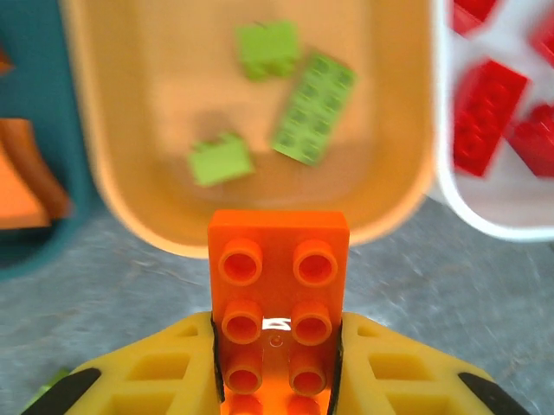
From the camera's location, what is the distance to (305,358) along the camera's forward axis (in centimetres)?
8.7

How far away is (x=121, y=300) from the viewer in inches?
9.30

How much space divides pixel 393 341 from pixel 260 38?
0.532 ft

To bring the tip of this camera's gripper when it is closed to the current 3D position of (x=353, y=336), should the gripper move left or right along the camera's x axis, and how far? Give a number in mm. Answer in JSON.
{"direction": "right", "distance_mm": 17}

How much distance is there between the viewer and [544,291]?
24.9 centimetres

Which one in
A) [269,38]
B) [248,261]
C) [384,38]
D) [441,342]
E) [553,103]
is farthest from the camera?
[441,342]

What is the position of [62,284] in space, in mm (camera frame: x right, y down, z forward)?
(-145, 52, 233)

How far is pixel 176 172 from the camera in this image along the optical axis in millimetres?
218

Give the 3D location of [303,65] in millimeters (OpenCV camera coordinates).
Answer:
(19, -90, 213)

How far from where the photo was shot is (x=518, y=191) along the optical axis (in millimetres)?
230

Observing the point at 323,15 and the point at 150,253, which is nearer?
the point at 323,15

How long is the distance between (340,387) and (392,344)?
0.049 feet

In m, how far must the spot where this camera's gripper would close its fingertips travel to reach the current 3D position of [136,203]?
0.109

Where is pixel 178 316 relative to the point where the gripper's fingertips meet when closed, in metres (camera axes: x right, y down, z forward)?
(-0.068, 0.042, 0.146)

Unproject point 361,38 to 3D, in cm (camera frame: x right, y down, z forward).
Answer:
(5.5, -10.6, 21.1)

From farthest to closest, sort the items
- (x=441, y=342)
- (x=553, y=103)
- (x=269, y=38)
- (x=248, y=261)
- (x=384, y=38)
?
(x=441, y=342) > (x=553, y=103) > (x=384, y=38) > (x=269, y=38) > (x=248, y=261)

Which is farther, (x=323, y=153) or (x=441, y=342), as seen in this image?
(x=441, y=342)

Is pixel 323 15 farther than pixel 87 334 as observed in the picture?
No

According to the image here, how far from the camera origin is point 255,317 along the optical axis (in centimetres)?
8.0

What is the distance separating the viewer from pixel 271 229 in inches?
3.09

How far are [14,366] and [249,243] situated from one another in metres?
0.263

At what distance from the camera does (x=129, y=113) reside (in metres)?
0.186

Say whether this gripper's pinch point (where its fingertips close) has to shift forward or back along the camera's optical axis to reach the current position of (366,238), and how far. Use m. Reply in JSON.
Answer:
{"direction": "forward", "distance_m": 0.074}

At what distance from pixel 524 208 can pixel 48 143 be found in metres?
0.297

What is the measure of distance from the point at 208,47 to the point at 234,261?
0.173m

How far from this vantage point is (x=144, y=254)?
232 millimetres

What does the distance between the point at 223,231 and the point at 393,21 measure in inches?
6.79
